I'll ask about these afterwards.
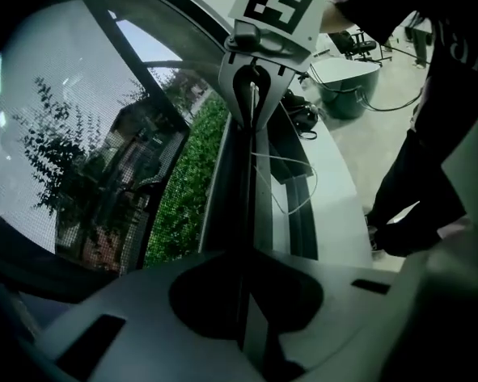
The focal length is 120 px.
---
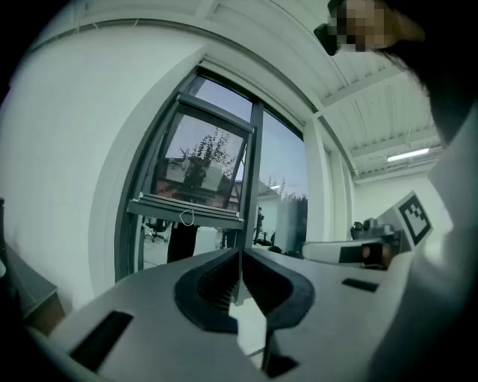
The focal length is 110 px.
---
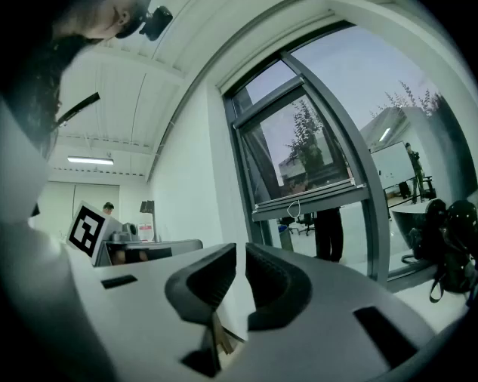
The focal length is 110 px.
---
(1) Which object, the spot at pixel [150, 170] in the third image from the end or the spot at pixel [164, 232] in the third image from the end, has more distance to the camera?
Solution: I'd go with the spot at pixel [164, 232] in the third image from the end.
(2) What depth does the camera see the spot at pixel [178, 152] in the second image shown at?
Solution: Estimated at 27.0 inches.
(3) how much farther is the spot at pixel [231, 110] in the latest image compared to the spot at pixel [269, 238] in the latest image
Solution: By about 7.5 inches.
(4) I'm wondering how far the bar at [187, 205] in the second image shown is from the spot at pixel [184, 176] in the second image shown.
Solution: ~7.8 inches
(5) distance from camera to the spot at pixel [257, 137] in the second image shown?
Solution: I'd say 37.9 inches.
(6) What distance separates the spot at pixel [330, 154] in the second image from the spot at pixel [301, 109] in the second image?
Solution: Straight line: 49.8 inches.
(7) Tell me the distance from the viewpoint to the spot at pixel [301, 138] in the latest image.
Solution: 25.9 inches, roughly.
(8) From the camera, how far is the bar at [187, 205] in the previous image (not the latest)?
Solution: Around 25.3 inches.
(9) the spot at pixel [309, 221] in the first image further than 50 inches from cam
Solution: No.
